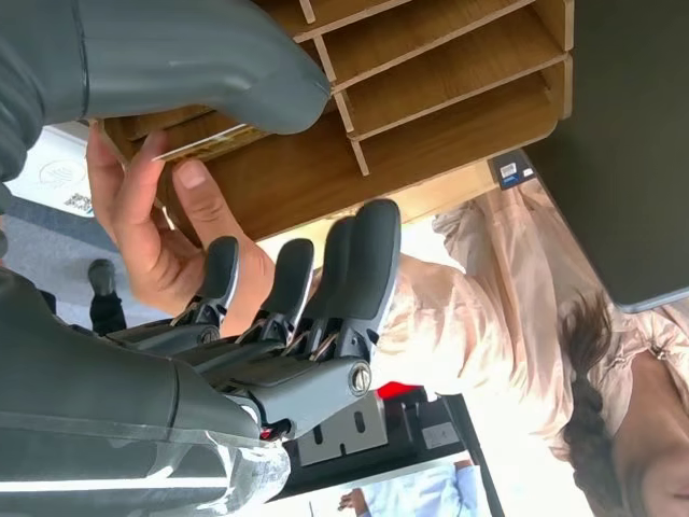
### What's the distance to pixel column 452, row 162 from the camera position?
229 millimetres, roughly.

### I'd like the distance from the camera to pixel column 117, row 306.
Somewhere near 2009 millimetres.

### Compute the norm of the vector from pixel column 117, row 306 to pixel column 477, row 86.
It comes to 2113 millimetres.

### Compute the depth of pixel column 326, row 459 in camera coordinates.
I'd estimate 1006 millimetres.

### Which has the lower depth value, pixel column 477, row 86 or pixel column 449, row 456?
Pixel column 477, row 86 is the nearer one.

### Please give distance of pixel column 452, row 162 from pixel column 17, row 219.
It's about 1788 millimetres.

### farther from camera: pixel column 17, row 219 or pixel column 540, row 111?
I think pixel column 17, row 219.

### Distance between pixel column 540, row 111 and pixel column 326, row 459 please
Roughly 940 millimetres in a straight line.

